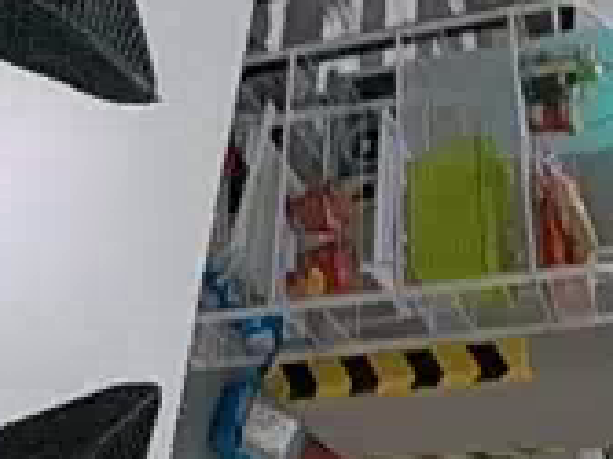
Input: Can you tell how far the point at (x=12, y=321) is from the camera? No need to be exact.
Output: 16 inches
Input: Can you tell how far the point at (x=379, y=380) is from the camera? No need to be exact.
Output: 91 inches
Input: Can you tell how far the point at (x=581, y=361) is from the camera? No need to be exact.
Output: 84 inches
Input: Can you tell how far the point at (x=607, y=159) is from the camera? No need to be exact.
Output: 92 inches
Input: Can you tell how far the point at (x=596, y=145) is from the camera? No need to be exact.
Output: 93 inches
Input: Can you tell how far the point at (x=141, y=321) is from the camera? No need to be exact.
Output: 20 inches
